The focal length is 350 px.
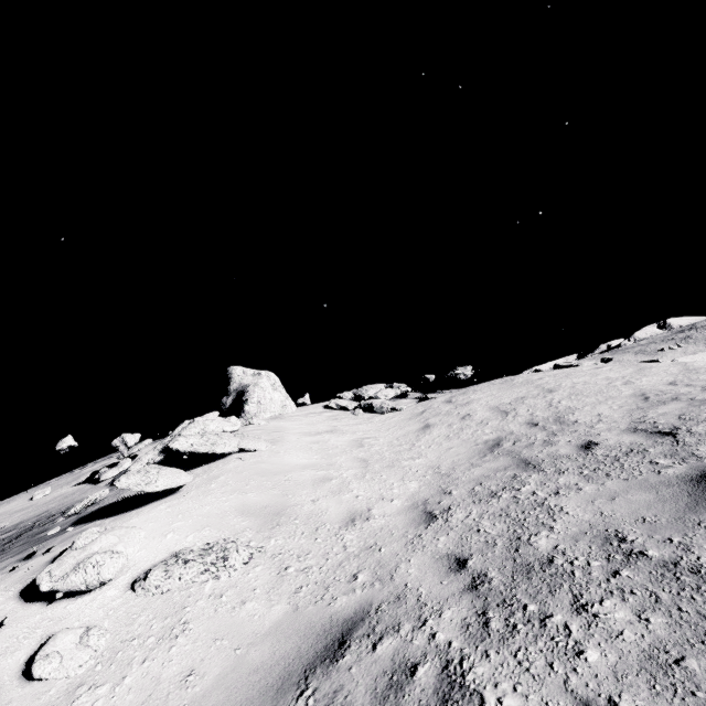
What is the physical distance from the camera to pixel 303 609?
3498 millimetres

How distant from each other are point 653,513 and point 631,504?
0.29 meters

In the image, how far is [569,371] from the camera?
13.9 meters

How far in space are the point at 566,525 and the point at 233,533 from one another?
408cm

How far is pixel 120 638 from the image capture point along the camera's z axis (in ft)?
10.9

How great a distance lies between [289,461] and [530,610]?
5665 mm

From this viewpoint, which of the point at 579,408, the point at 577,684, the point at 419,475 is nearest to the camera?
the point at 577,684

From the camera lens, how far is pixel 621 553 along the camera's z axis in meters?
2.95

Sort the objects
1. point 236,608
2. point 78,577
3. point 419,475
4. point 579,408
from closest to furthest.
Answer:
point 236,608 → point 78,577 → point 419,475 → point 579,408

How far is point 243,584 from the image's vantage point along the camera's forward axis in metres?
3.90

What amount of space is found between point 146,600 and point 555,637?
3.88m

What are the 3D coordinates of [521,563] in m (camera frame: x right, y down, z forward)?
(1.53, 1.92, 3.22)

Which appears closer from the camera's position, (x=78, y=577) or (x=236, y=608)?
(x=236, y=608)

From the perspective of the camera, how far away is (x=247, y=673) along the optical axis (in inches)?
111

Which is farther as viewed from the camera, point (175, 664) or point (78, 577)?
point (78, 577)

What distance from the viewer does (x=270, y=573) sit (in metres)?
4.08

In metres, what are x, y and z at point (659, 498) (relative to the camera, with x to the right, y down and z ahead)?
(3.19, 1.51, 3.68)

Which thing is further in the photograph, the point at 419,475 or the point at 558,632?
the point at 419,475

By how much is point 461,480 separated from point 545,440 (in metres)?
2.36

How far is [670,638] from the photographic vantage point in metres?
2.07

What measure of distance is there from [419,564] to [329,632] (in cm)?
115

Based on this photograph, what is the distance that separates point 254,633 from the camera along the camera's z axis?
3285mm

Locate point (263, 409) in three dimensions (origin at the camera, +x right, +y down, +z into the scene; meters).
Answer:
(-3.52, 2.22, 13.82)
